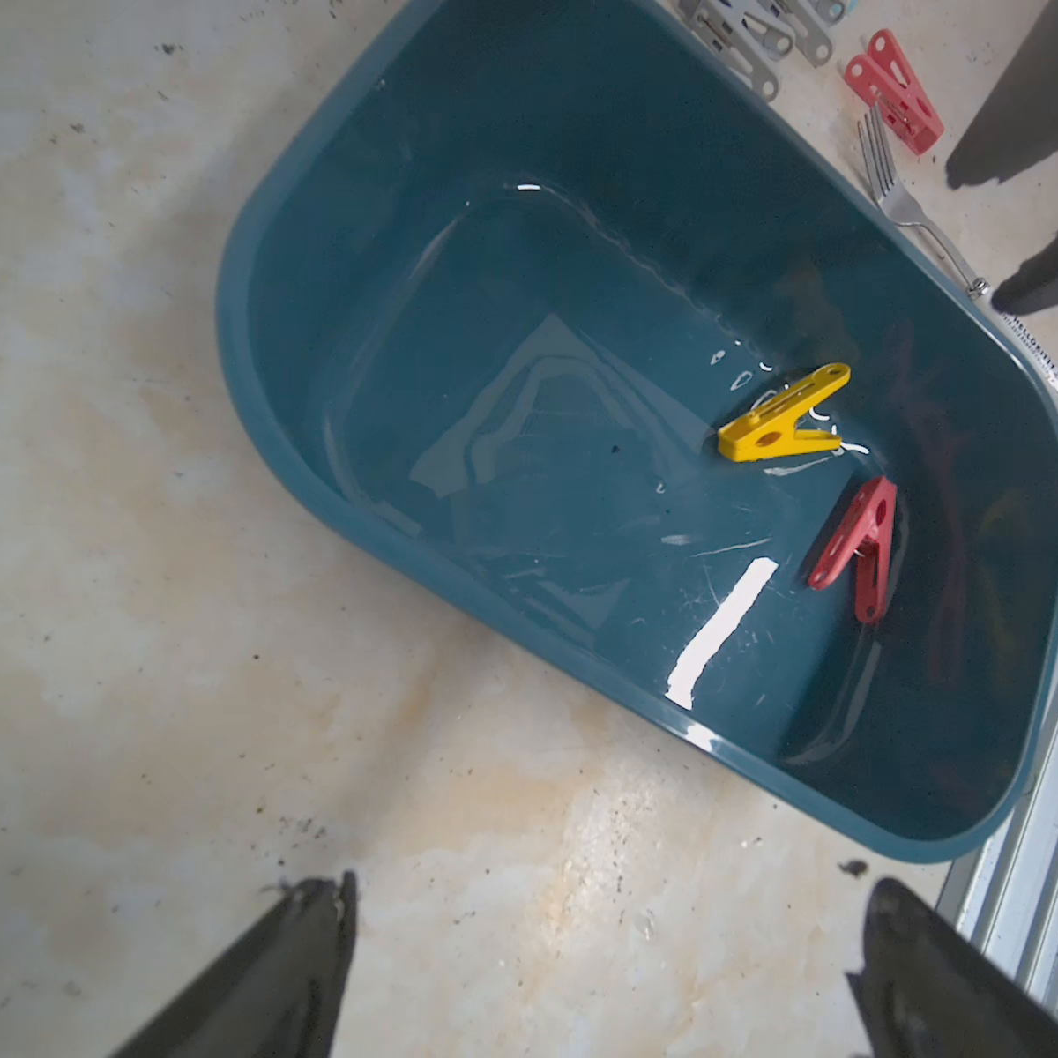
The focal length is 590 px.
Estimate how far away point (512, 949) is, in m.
0.17
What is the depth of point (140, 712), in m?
0.15
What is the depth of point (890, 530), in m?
0.23
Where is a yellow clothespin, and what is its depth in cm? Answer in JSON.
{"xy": [764, 435], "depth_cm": 21.9}
